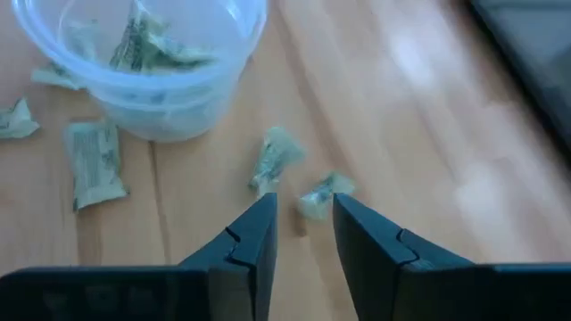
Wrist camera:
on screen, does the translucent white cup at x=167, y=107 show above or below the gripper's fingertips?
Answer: above
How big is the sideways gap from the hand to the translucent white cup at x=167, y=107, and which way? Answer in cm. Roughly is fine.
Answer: 7 to the left
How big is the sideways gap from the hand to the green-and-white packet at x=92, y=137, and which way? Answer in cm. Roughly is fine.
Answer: 13 to the left
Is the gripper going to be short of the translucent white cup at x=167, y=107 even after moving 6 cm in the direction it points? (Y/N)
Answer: N
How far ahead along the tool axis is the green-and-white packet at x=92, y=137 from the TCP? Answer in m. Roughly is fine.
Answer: 0.08
